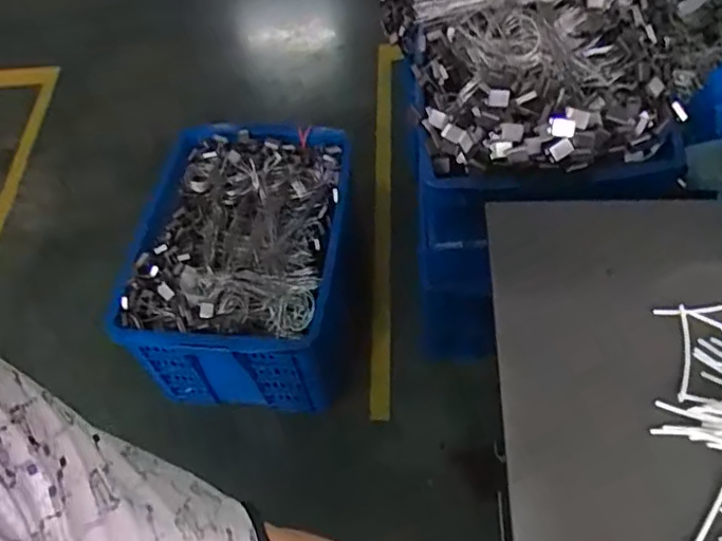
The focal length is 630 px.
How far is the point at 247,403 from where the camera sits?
154.0cm

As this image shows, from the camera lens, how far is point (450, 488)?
1492 mm

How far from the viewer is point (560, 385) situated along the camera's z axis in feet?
2.265

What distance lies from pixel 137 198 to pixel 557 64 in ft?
3.689

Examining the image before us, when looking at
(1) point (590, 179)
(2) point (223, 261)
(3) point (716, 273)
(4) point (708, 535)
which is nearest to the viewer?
(4) point (708, 535)

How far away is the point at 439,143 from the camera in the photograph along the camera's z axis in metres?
1.049

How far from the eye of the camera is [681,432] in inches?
25.10

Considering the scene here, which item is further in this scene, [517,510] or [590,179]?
[590,179]

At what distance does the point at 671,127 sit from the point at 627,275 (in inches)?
16.82

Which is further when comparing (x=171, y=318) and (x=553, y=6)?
(x=171, y=318)

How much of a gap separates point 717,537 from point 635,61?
0.762m

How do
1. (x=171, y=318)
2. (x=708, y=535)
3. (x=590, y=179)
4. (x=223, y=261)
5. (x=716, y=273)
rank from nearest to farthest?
(x=708, y=535)
(x=716, y=273)
(x=590, y=179)
(x=171, y=318)
(x=223, y=261)

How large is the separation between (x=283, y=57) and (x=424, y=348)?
1354 mm

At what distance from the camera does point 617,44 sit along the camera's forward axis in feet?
3.627

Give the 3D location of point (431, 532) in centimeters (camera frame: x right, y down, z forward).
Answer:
(16.7, 61.6, 148.7)

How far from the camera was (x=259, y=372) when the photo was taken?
1351mm

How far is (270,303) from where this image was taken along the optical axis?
1403mm

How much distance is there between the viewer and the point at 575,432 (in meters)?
0.656

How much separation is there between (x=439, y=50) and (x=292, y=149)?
0.527 meters

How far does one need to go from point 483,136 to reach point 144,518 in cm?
83.9

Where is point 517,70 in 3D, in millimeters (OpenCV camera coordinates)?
(255, -327, 1027)

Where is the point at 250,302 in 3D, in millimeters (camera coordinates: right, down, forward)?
(-245, 71, 1396)

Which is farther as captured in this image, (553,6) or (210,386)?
(210,386)
